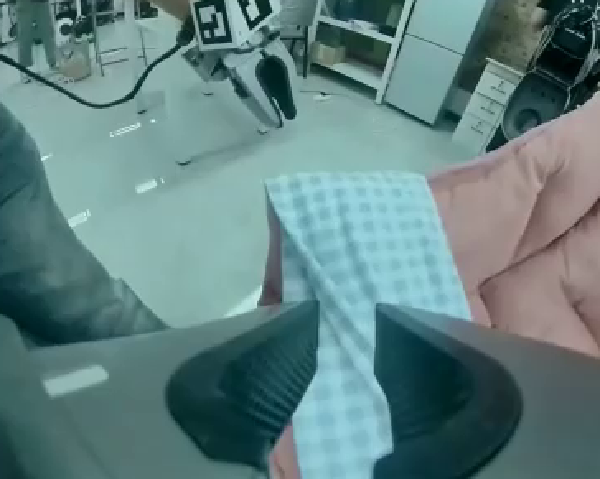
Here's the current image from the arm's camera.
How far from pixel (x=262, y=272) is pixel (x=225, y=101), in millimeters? Approximately 1374 millimeters.
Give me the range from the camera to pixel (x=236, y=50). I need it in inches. I'd say 9 inches.
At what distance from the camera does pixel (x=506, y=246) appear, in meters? It's roughly 0.32 meters from the lens.
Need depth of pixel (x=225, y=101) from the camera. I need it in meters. I'd estimate 1.62 meters.
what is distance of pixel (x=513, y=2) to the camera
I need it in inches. Maybe 38 inches.
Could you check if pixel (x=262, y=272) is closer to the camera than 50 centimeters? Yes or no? No
